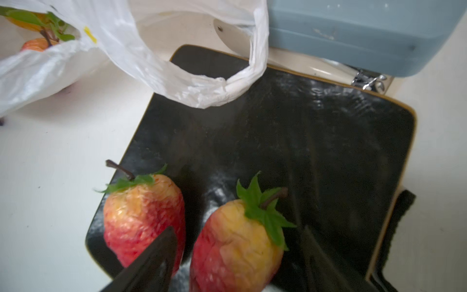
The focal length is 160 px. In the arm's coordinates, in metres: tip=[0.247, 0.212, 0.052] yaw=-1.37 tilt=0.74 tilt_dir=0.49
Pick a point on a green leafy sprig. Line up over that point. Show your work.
Green leafy sprig: pixel (50, 28)
Going straight down, the gripper lands at: (236, 235)
Gap right in the picture ≈ -0.242 m
Gap up in the picture ≈ 0.205 m
Picture right, in the arm's axes = (cos(yaw), sin(yaw)) = (cos(-1.37), sin(-1.37)) = (0.199, -0.980)
Picture up, in the arm's axes = (-sin(yaw), cos(yaw)) = (0.980, 0.199)
Move = gap right × picture right + gap up × picture up = -0.242 × (0.199, -0.980) + 0.205 × (0.980, 0.199) = (0.153, 0.278) m
Target = tip + move = (0.247, 0.212) + (0.153, 0.278) = (0.400, 0.490) m
Length of the move = √(0.153² + 0.278²) = 0.317 m
Lined up before the move (within 0.02 m)? 0.317 ≥ 0.02, so no
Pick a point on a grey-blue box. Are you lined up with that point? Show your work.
Grey-blue box: pixel (354, 32)
Going straight down, the gripper lands at: (236, 235)
Gap right in the picture ≈ 0.067 m
Gap up in the picture ≈ 0.097 m
Picture right, in the arm's axes = (cos(yaw), sin(yaw)) = (cos(-1.37), sin(-1.37)) = (0.199, -0.980)
Picture up, in the arm's axes = (-sin(yaw), cos(yaw)) = (0.980, 0.199)
Move = gap right × picture right + gap up × picture up = 0.067 × (0.199, -0.980) + 0.097 × (0.980, 0.199) = (0.108, -0.046) m
Target = tip + move = (0.247, 0.212) + (0.108, -0.046) = (0.355, 0.166) m
Length of the move = √(0.108² + (-0.046)²) = 0.117 m
Lined up (within 0.02 m)? 0.117 ≥ 0.02, so no
